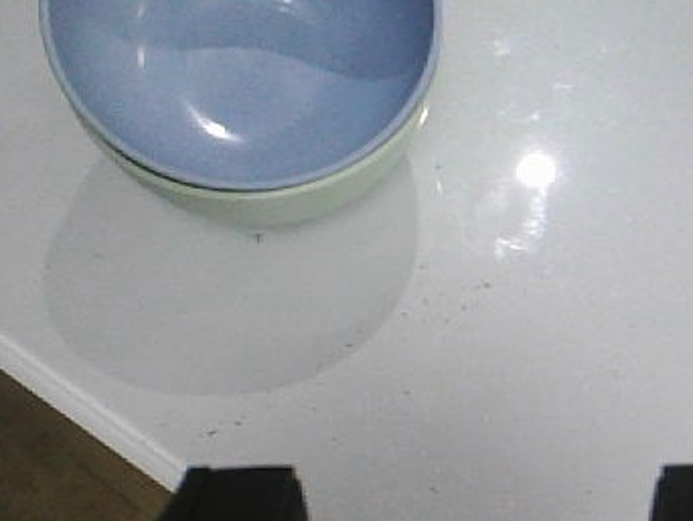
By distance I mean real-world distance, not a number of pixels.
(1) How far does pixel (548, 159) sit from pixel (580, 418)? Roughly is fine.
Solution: My estimate is 11cm.
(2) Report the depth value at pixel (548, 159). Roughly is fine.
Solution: Pixel (548, 159) sits about 41cm away.
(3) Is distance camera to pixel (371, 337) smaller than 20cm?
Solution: No
